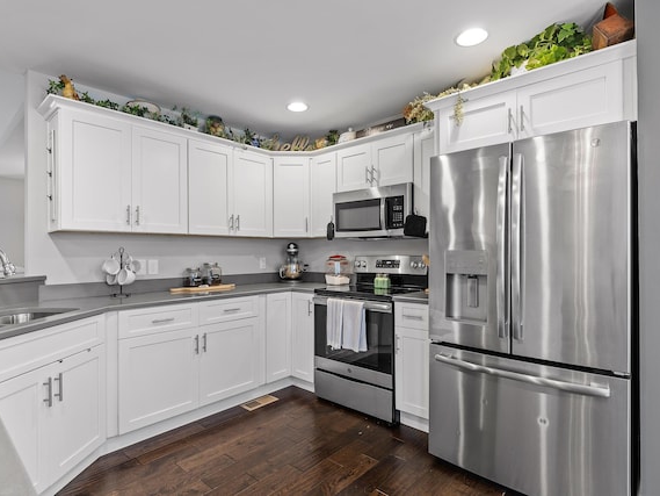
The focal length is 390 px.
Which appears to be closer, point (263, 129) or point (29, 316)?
point (29, 316)

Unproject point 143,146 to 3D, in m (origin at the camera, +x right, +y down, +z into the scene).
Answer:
(-1.40, -0.75, 2.85)

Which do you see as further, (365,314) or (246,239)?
(246,239)

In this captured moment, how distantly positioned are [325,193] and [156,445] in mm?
2431

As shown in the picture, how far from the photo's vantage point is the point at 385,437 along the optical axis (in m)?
2.58

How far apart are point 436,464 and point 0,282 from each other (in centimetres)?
289

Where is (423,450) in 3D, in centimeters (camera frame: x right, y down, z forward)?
(58, 126, 242)

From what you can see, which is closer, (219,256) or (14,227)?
(219,256)

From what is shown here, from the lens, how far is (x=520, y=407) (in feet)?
6.43

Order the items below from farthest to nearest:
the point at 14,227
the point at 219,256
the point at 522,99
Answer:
the point at 14,227
the point at 219,256
the point at 522,99

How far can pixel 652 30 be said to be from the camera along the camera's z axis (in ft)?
5.56

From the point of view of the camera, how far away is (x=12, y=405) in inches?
65.7

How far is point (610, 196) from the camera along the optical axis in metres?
1.75

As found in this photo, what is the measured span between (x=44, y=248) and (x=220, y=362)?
149 cm

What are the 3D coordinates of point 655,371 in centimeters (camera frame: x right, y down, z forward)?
(138, 52, 167)

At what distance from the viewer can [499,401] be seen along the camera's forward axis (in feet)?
6.66

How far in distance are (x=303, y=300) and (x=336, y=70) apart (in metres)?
1.84

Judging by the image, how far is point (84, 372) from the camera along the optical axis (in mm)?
2119

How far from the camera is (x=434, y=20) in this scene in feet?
7.04

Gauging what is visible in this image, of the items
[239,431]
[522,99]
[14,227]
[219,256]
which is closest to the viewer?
[522,99]

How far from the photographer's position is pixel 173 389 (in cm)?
261

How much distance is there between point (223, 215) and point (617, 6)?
9.64ft

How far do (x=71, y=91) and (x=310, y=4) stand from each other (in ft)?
5.70
